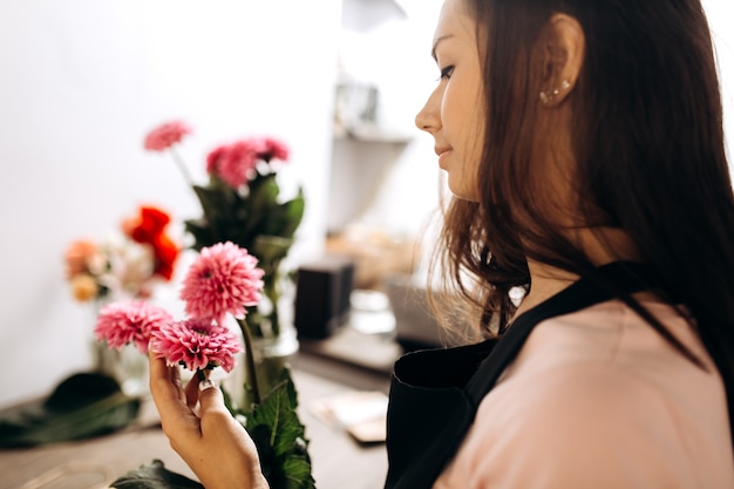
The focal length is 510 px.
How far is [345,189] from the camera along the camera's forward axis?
304 cm

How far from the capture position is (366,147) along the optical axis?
3.14m

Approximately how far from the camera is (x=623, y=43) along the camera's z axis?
1.23 ft

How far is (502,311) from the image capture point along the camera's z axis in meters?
0.60

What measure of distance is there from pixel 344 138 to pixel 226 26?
1.58m

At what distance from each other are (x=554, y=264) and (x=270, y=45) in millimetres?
1313

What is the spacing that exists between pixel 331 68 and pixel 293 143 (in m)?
0.36

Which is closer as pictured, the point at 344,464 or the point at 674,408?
the point at 674,408

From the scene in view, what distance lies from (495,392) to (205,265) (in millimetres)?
290

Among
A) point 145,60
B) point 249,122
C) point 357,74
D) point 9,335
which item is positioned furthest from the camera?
point 357,74

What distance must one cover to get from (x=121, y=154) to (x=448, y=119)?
0.87m

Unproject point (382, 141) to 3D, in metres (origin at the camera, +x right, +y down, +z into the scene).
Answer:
(0.10, -0.63, 3.11)

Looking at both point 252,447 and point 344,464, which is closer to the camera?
point 252,447

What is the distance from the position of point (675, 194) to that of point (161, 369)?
45 cm

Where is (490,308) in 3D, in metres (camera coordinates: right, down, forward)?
(0.15, 0.08, 0.61)

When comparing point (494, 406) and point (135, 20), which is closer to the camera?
point (494, 406)

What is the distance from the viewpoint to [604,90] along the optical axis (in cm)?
38

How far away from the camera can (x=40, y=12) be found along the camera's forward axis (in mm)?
885

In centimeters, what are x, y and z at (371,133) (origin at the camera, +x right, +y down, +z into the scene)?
(2, -60, 275)

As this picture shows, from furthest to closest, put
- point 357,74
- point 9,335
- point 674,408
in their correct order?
point 357,74, point 9,335, point 674,408

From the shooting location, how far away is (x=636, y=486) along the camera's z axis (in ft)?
0.99

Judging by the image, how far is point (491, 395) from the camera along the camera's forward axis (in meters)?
0.37

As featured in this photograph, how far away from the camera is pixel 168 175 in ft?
3.96
